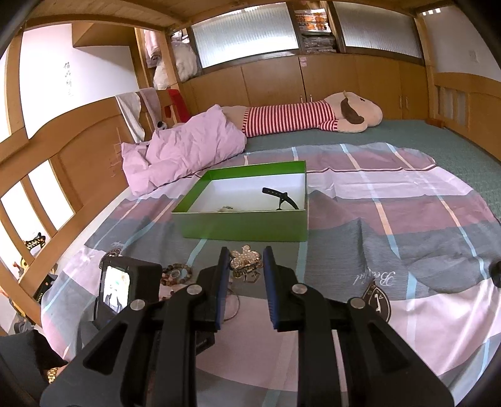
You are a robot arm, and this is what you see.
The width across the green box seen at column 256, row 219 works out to 11.5 in.
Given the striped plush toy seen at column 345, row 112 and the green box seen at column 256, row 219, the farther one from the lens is the striped plush toy.
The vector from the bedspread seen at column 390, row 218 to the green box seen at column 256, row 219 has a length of 11.0 in.
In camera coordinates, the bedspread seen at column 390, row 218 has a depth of 12.5 in.
